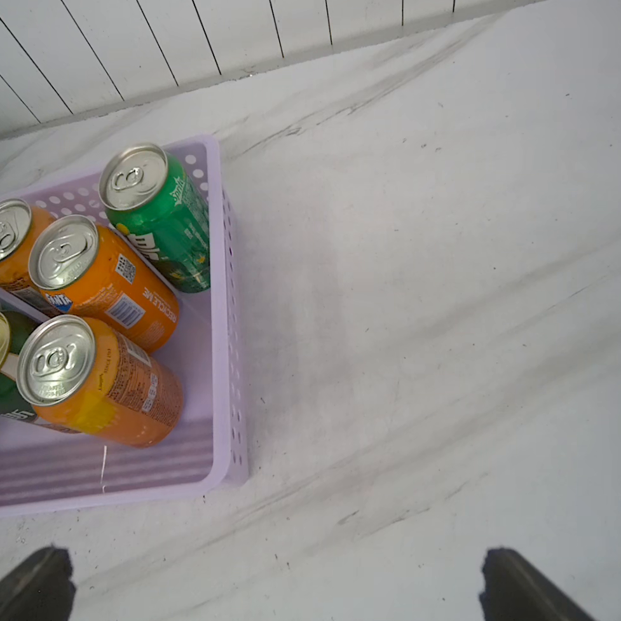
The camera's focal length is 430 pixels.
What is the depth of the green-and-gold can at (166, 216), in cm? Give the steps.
Actual size ~ 6.0 cm
Opposite edges: (135, 247), (196, 188)
Size in pixels = sqrt((196 - 135)**2 + (247 - 188)**2) = 85 px
Distance = focal length * actual size / size in pixels = 430 * 6.0 / 85 = 30.4 cm
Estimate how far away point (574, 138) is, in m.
0.352
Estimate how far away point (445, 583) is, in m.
0.264
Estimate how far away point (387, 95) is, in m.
0.420
